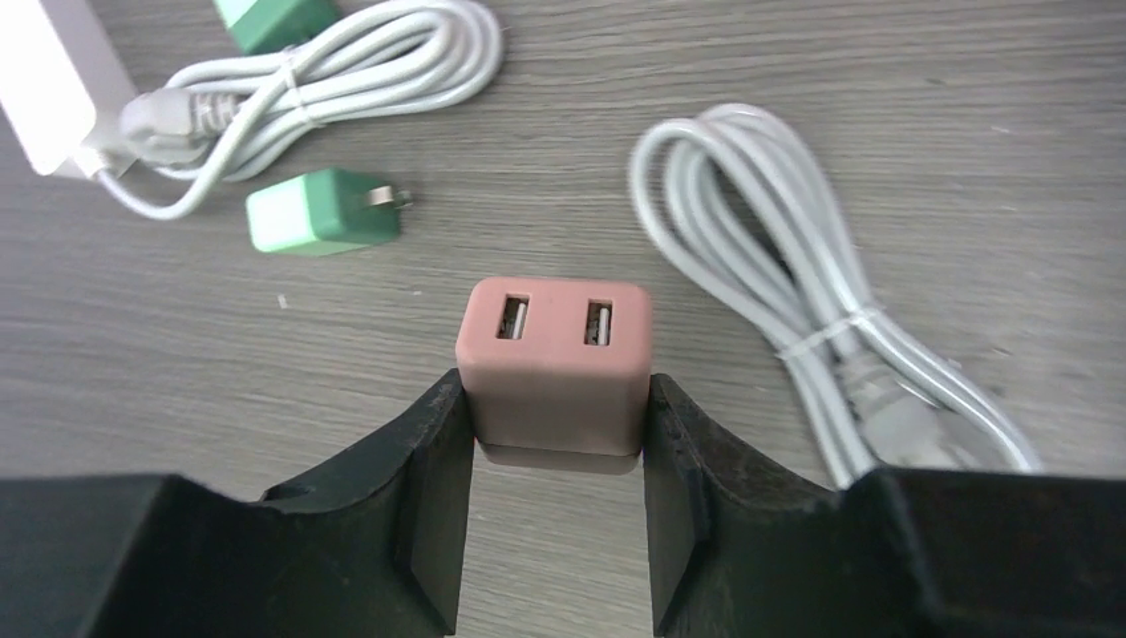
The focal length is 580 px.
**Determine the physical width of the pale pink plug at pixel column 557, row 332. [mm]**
around 39 mm

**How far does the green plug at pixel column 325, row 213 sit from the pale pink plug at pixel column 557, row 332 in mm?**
around 141 mm

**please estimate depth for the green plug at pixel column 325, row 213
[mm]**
around 220 mm

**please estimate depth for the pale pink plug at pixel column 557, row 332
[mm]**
around 121 mm

